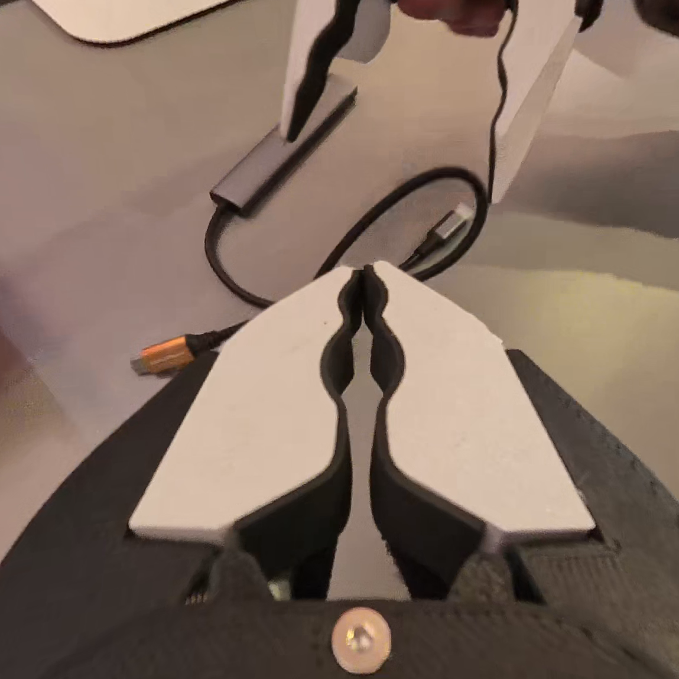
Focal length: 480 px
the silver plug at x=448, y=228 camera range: 0.248 m.
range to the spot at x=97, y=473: 0.074 m.
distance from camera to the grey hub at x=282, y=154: 0.259 m.
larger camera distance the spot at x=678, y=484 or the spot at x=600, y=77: The spot at x=600, y=77.
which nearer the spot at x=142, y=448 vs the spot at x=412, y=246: The spot at x=142, y=448.
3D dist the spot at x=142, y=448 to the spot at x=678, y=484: 0.225 m.
